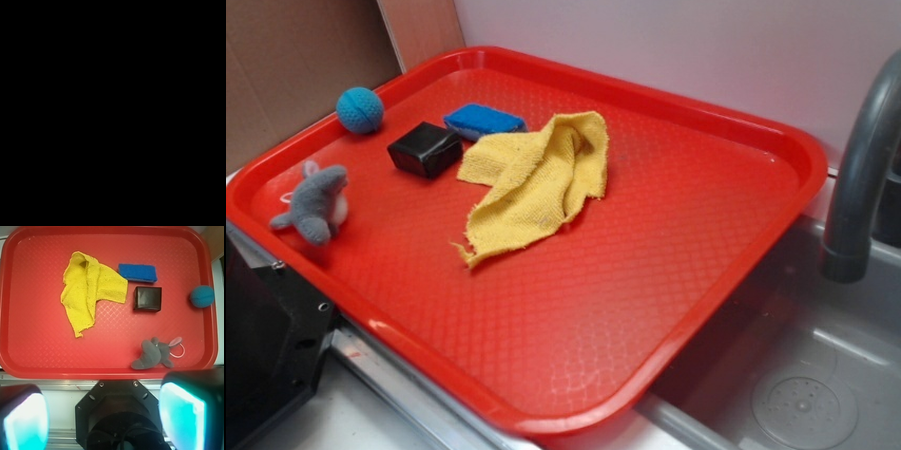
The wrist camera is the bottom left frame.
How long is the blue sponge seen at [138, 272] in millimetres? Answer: 70
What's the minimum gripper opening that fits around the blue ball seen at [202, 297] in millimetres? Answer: 41
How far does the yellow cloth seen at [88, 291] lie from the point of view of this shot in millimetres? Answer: 272
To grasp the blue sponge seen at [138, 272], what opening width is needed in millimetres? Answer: 31
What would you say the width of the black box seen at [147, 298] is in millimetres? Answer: 48
